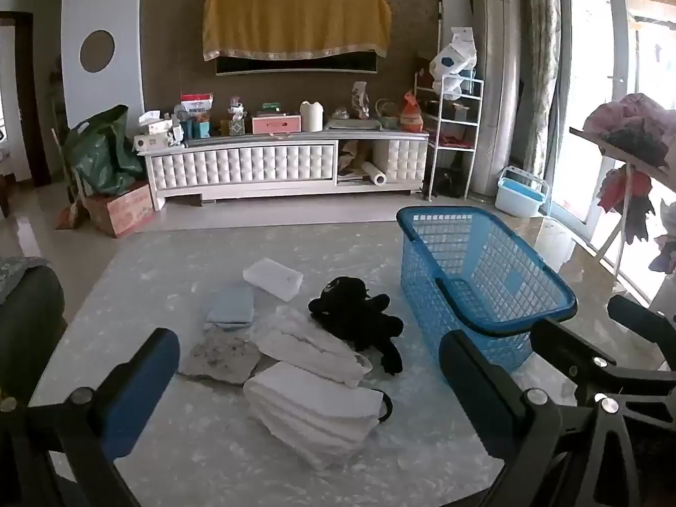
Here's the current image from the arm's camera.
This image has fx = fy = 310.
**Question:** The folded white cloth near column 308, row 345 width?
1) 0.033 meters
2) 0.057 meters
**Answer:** 2)

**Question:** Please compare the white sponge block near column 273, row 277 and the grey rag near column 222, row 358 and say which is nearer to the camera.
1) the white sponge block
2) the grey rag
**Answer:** 2)

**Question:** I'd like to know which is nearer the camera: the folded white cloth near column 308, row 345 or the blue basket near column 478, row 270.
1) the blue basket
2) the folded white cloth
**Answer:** 2)

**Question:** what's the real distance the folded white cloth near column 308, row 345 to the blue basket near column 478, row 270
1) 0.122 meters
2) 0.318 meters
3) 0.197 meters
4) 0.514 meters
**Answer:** 2)

